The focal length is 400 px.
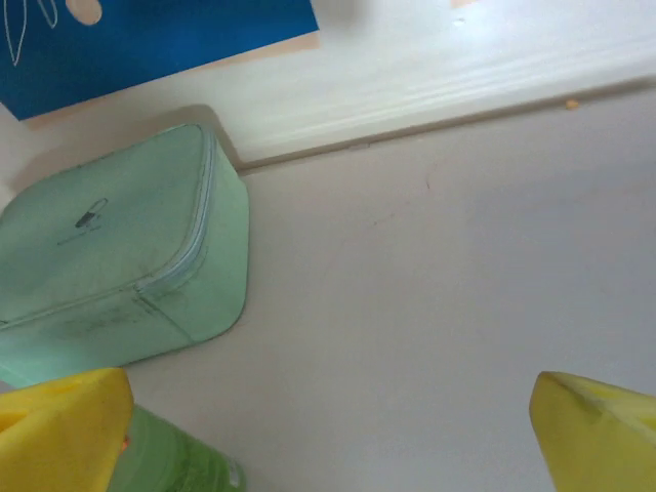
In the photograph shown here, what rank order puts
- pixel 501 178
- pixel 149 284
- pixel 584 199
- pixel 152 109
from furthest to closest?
pixel 152 109
pixel 501 178
pixel 584 199
pixel 149 284

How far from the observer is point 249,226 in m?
0.439

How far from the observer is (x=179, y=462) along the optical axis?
20.3cm

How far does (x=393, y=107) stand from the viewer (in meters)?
0.463

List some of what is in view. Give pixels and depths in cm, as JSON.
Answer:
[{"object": "mint-green case", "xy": [113, 256], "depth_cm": 32.0}, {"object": "upright green cylinder", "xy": [169, 460], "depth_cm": 19.8}]

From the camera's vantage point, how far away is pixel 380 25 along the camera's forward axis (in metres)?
0.399

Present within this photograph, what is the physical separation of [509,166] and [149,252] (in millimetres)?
331

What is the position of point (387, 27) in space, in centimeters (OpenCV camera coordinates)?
(6.2, -21.9, 40.1)

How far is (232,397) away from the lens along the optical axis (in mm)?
308

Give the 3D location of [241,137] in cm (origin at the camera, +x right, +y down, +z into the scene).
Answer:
(-10.8, -13.8, 51.2)

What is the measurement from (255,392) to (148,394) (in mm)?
100

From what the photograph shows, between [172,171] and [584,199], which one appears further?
[172,171]

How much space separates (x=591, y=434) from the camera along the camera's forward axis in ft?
0.242

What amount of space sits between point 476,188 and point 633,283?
5.85 inches

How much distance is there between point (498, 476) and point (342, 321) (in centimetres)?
14.7

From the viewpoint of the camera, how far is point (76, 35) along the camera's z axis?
433 millimetres

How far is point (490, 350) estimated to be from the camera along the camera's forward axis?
10.77 inches

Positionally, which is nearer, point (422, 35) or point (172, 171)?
point (172, 171)
